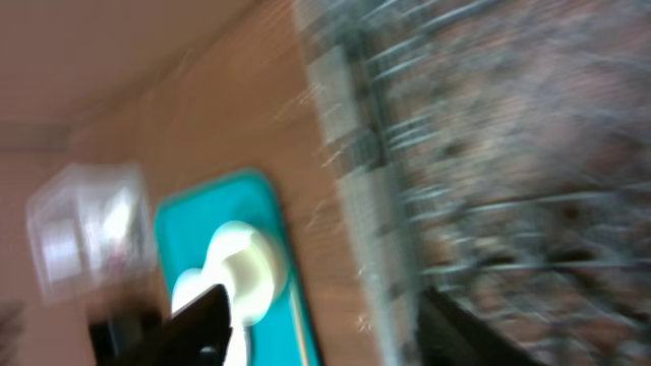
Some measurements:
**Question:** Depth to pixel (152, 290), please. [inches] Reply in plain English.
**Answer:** The range from the camera to pixel (152, 290) is 26.0 in.

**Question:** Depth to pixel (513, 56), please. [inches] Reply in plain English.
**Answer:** The range from the camera to pixel (513, 56) is 10.4 in.

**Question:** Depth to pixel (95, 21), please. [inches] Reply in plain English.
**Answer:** The range from the camera to pixel (95, 21) is 15.2 in.

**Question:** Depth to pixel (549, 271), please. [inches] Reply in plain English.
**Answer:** The range from the camera to pixel (549, 271) is 10.3 in.

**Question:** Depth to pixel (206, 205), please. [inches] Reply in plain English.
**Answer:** The range from the camera to pixel (206, 205) is 20.6 in.

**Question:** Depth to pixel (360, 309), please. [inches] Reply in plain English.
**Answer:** The range from the camera to pixel (360, 309) is 15.1 in.

